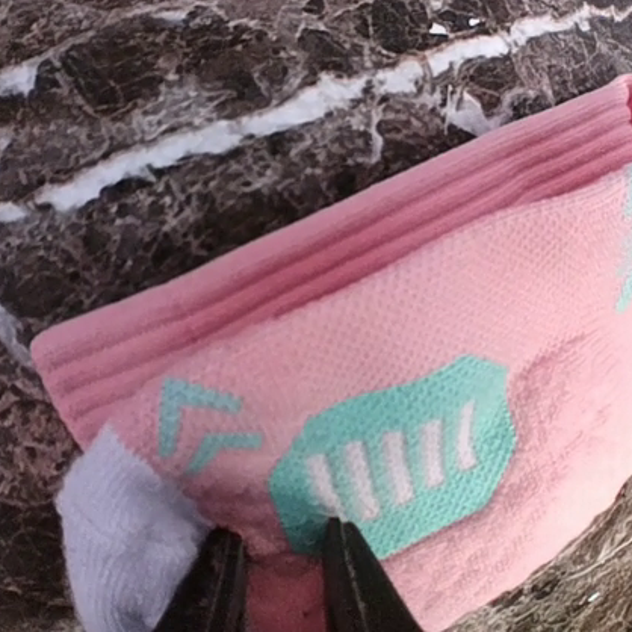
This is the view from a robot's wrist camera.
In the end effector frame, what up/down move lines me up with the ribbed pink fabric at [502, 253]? 54 millimeters up
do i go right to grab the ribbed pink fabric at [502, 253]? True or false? true
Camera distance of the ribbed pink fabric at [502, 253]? 80 millimeters
